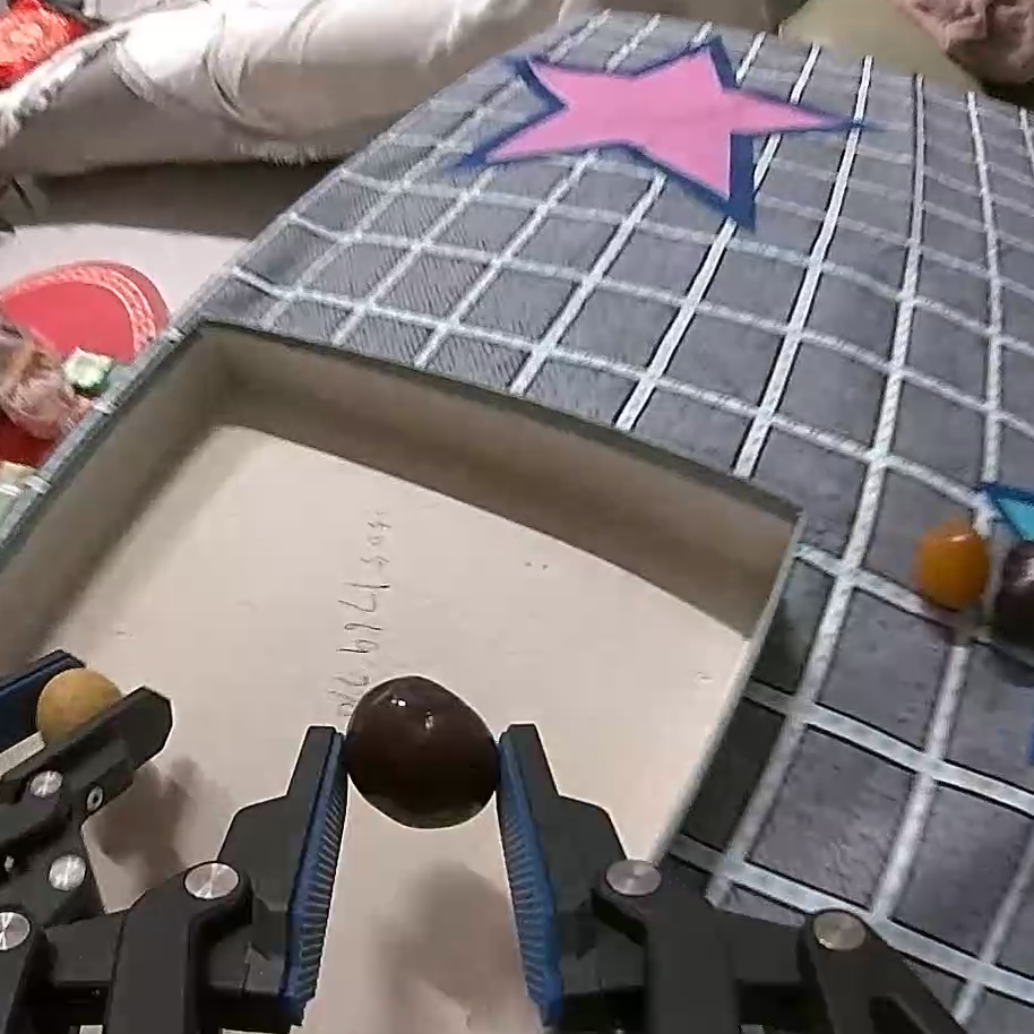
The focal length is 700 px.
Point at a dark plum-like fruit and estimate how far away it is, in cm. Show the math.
Pixel: (419, 749)
Edges: (361, 697), (478, 814)
Size in pixels = √((478 − 361)² + (814 − 697)²) = 165 px
Actual size ≈ 2.8 cm
Distance = focal length × actual size ÷ size in pixels = 700 × 2.8 ÷ 165 = 11.9 cm
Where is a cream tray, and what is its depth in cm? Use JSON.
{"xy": [505, 413], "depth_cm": 18.2}
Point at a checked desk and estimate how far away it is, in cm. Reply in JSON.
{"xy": [885, 313], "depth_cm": 19.9}
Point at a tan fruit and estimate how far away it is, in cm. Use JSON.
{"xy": [72, 699], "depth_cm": 15.9}
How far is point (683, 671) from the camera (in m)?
0.162
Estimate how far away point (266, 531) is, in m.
0.215
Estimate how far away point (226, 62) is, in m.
1.008
